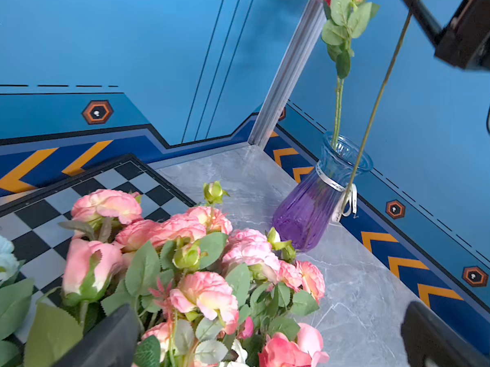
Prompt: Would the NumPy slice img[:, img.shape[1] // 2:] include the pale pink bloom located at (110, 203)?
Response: no

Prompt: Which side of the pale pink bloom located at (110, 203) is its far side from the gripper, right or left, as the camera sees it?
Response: left

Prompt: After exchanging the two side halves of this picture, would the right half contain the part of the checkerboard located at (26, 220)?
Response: yes

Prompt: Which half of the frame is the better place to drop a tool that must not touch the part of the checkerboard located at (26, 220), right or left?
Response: right

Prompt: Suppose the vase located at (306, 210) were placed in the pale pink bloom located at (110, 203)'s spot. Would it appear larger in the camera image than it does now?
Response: yes

